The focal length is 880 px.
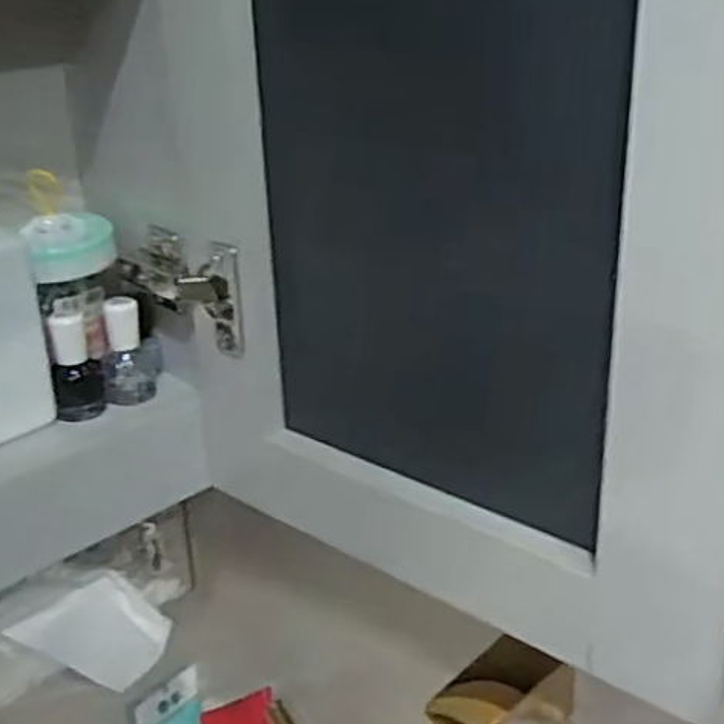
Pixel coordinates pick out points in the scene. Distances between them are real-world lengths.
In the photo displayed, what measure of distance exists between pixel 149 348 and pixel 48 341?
66 millimetres

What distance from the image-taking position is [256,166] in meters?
0.442

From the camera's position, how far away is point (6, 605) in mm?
492

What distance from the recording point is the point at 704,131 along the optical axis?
291mm

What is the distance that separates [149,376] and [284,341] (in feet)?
0.327

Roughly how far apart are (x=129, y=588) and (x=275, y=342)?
0.189 meters

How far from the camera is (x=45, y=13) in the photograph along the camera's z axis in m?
0.496

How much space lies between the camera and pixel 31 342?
1.558 feet

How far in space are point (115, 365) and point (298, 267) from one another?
123 millimetres

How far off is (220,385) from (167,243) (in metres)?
0.088

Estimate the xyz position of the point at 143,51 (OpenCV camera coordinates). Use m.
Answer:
(-0.115, -0.164, 0.452)

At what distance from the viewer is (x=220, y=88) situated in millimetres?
425

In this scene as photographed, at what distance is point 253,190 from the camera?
1.462 feet

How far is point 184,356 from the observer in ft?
1.710

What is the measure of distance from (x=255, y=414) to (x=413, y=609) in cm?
29.7

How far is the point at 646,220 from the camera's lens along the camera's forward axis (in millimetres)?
308

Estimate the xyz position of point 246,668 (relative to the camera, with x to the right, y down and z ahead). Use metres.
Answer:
(-0.098, 0.254, 0.752)

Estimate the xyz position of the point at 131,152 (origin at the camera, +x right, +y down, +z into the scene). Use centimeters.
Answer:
(-13.0, -11.8, 48.4)
